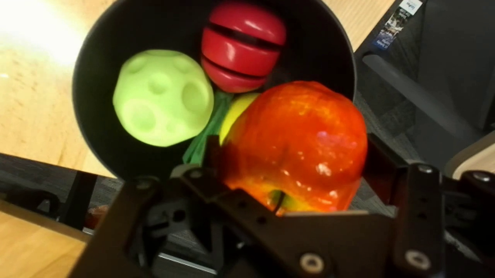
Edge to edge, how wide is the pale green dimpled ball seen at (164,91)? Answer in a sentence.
Edge to edge, the pale green dimpled ball seen at (164,91) spans 6.8 cm.
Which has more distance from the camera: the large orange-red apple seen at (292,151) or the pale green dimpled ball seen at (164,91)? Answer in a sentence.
Comparing the large orange-red apple seen at (292,151) and the pale green dimpled ball seen at (164,91), the more distant object is the pale green dimpled ball.
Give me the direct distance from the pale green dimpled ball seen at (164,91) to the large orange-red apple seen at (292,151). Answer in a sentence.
The Euclidean distance from the pale green dimpled ball seen at (164,91) to the large orange-red apple seen at (292,151) measures 10.9 cm.
